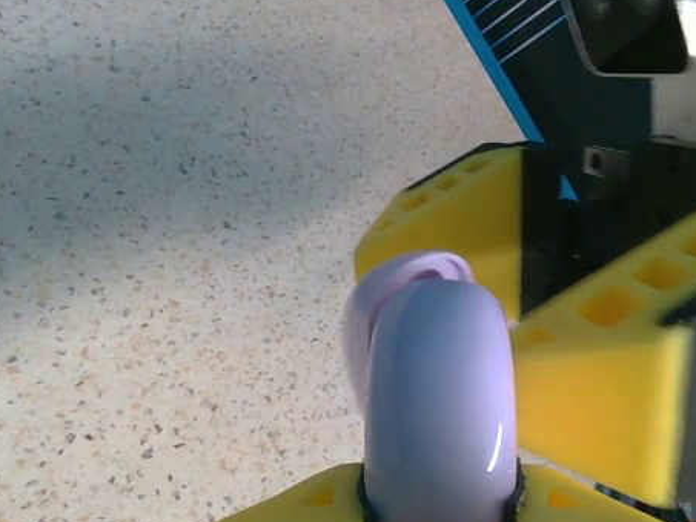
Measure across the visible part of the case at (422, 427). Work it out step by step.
Physical size: about 2.0 cm
Edge pixels: (364, 427), (517, 427)
Apparent size = 517 - 364 = 153 px
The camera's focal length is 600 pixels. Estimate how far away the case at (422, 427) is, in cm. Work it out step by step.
Depth = focal length * physical size / apparent size = 600 * 2.0 / 153 = 7.8 cm
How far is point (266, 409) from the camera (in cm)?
25.9
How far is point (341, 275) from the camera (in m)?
0.33
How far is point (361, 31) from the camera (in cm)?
44.0
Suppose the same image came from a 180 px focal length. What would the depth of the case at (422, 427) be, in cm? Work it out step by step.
Depth = focal length * physical size / apparent size = 180 * 2.0 / 153 = 2.4 cm
